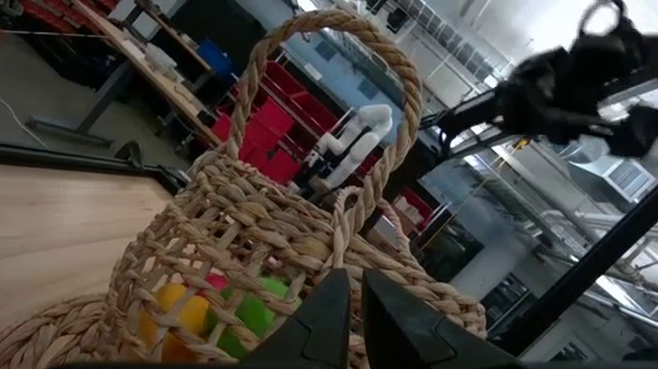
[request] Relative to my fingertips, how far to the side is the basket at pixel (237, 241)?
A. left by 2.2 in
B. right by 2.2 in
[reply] A
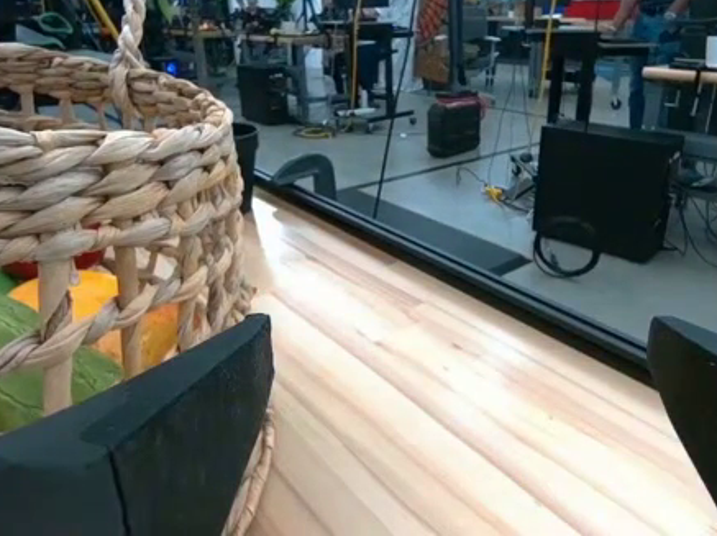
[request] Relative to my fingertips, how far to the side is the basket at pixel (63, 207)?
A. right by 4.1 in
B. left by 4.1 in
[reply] B
